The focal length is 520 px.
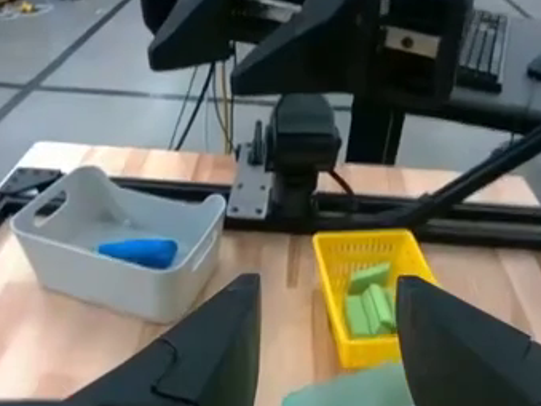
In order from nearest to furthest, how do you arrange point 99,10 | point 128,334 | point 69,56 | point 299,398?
1. point 299,398
2. point 128,334
3. point 69,56
4. point 99,10

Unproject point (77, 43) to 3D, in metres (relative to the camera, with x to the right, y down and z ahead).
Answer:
(-1.270, -1.046, 3.425)

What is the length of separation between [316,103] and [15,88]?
8.924ft

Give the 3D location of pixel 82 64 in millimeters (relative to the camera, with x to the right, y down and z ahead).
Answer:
(-1130, -829, 3125)

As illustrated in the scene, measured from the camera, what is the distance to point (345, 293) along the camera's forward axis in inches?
22.21

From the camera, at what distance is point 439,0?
0.23 metres

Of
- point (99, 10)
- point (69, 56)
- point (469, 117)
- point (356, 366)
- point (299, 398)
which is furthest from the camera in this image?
point (99, 10)

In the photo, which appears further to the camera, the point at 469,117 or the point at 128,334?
the point at 469,117

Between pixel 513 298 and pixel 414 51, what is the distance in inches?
16.97

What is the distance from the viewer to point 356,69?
0.837 feet

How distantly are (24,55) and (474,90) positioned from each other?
120.92 inches

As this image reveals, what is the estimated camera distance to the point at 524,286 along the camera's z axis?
1.939 ft

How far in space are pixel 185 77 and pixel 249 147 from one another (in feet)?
7.92

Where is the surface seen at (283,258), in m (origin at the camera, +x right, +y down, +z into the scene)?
(0.016, 0.066, 0.619)

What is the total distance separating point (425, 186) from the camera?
75.4 centimetres

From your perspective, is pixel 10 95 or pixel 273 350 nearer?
pixel 273 350

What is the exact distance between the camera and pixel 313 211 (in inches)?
25.88

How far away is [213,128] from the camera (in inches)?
100.77

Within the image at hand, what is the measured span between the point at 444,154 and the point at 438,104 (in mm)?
2158

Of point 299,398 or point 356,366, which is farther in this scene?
point 356,366

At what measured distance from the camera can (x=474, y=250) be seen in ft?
2.10

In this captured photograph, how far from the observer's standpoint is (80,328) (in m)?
0.52

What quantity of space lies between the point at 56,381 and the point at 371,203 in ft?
1.39
